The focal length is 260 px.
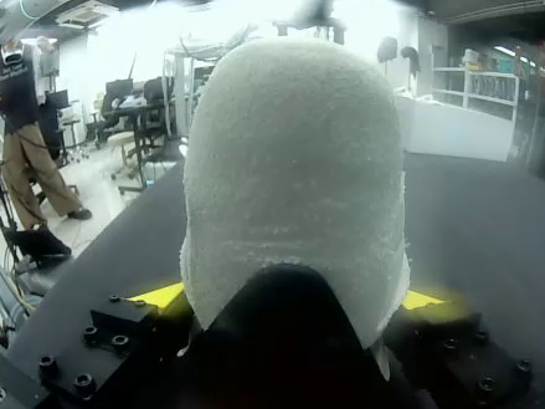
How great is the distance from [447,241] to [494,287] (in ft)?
0.203

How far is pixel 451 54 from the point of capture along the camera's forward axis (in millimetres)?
3624

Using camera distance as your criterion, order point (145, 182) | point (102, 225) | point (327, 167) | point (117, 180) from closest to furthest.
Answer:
point (327, 167) → point (102, 225) → point (145, 182) → point (117, 180)

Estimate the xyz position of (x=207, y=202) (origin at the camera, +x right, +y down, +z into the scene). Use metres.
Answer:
(-0.019, -0.001, 0.074)

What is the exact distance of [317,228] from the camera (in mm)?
68

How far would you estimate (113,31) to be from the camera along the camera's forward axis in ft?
11.064

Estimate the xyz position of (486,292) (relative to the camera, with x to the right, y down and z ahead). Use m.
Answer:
(0.138, 0.060, 0.122)

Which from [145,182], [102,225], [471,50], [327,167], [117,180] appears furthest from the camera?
[471,50]

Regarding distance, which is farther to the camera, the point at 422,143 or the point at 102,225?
the point at 102,225

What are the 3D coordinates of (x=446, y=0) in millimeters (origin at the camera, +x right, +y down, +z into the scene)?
(3117, -3713, 2878)

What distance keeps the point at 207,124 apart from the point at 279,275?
0.047m

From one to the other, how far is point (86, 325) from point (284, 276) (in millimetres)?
129

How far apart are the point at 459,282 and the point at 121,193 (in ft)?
8.333

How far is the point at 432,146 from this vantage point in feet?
1.388

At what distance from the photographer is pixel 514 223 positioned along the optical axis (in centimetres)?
19.2

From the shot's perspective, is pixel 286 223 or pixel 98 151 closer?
pixel 286 223

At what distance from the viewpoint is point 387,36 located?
3.771 meters

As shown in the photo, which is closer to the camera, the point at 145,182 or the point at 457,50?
the point at 145,182

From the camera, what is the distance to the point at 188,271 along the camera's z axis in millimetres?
83

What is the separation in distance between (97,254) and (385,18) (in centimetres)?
536.2

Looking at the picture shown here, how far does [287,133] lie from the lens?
0.067 metres

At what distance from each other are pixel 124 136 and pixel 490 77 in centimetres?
471.7

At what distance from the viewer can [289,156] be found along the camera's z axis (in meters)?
0.067
